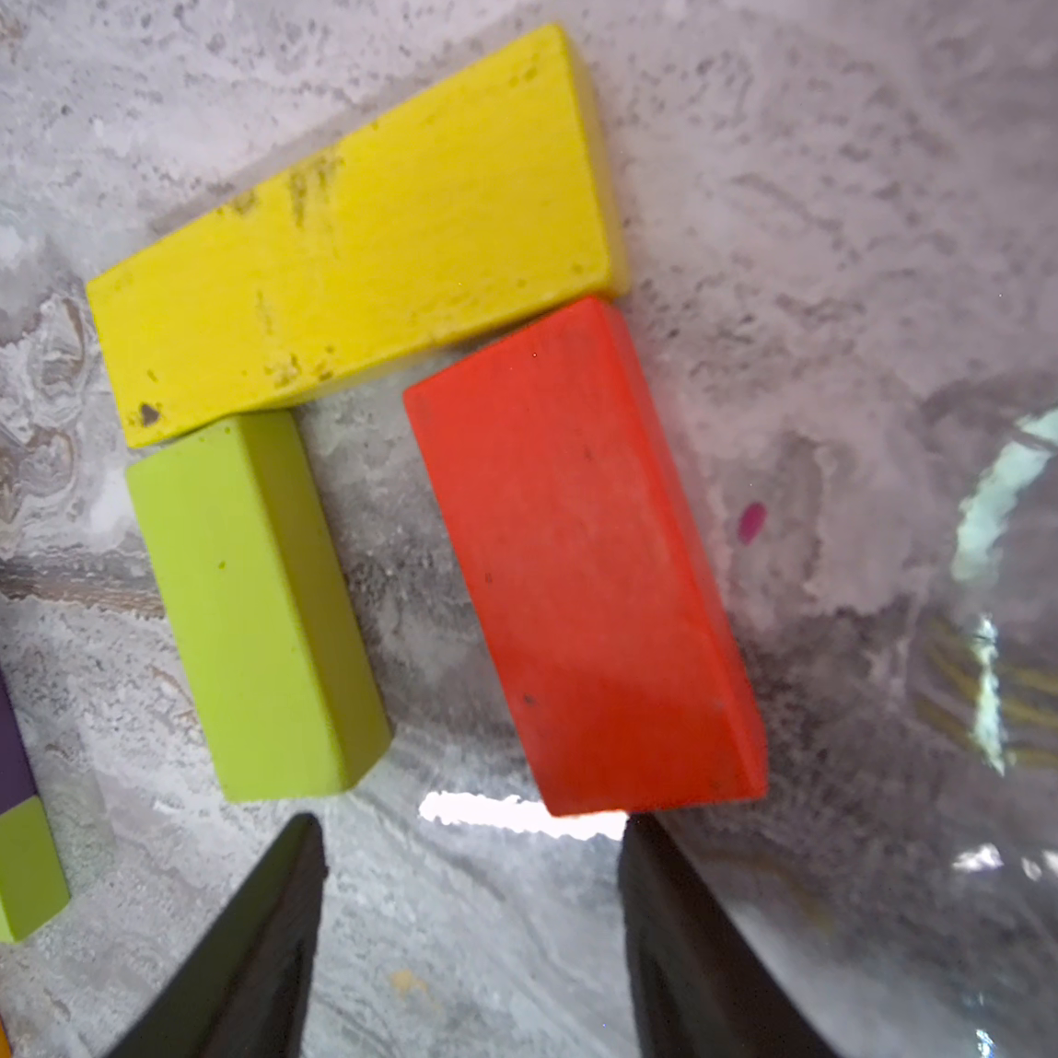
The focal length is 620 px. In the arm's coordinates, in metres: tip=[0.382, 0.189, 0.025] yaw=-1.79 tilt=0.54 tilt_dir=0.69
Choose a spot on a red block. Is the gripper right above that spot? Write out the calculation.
Red block: at (586, 570)
Where the gripper would land: (500, 803)
Gap right in the picture ≈ 0.018 m
Gap up in the picture ≈ 0.044 m
Picture right, in the arm's axes = (cos(yaw), sin(yaw)) = (cos(-1.79), sin(-1.79)) = (-0.217, -0.976)
Picture up, in the arm's axes = (-sin(yaw), cos(yaw)) = (0.976, -0.217)
Move = gap right × picture right + gap up × picture up = 0.018 × (-0.217, -0.976) + 0.044 × (0.976, -0.217) = (0.039, -0.027) m
Target = tip + move = (0.382, 0.189) + (0.039, -0.027) = (0.421, 0.162) m
Distance to move = √(0.039² + (-0.027)²) = 0.047 m
Lined up (within 0.02 m)? 0.047 ≥ 0.02, so no
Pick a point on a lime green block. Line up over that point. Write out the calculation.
Lime green block: at (259, 607)
Where the gripper would land: (500, 803)
Gap right in the picture ≈ -0.037 m
Gap up in the picture ≈ 0.032 m
Picture right, in the arm's axes = (cos(yaw), sin(yaw)) = (cos(-1.79), sin(-1.79)) = (-0.217, -0.976)
Picture up, in the arm's axes = (-sin(yaw), cos(yaw)) = (0.976, -0.217)
Move = gap right × picture right + gap up × picture up = -0.037 × (-0.217, -0.976) + 0.032 × (0.976, -0.217) = (0.039, 0.029) m
Target = tip + move = (0.382, 0.189) + (0.039, 0.029) = (0.421, 0.218) m
Distance to move = √(0.039² + 0.029²) = 0.049 m
Lined up already (within 0.02 m)? 0.049 ≥ 0.02, so no
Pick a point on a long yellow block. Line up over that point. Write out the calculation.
Long yellow block: at (365, 234)
Where the gripper would land: (500, 803)
Gap right in the picture ≈ -0.014 m
Gap up in the picture ≈ 0.084 m
Picture right, in the arm's axes = (cos(yaw), sin(yaw)) = (cos(-1.79), sin(-1.79)) = (-0.217, -0.976)
Picture up, in the arm's axes = (-sin(yaw), cos(yaw)) = (0.976, -0.217)
Move = gap right × picture right + gap up × picture up = -0.014 × (-0.217, -0.976) + 0.084 × (0.976, -0.217) = (0.085, -0.005) m
Target = tip + move = (0.382, 0.189) + (0.085, -0.005) = (0.467, 0.184) m
Distance to move = √(0.085² + (-0.005)²) = 0.085 m
Lined up already (within 0.02 m)? 0.085 ≥ 0.02, so no
